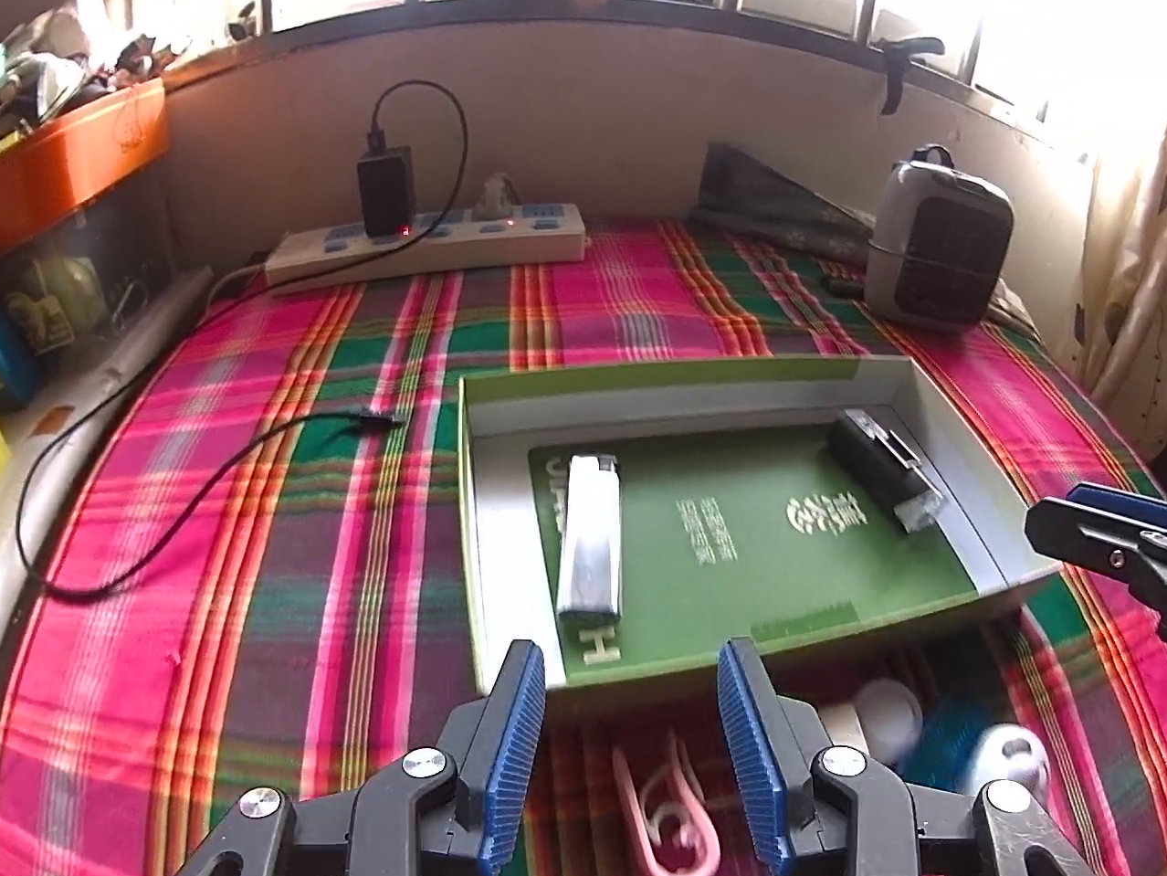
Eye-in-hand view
In reality, the silver lighter seen at (590, 575) is 2.2 centimetres wide.
For the silver lighter seen at (590, 575) versus the shallow green-rimmed box seen at (747, 533), the deeper object is the shallow green-rimmed box.
From the look of it, the white power strip seen at (544, 232) is 38.2 centimetres from the camera.
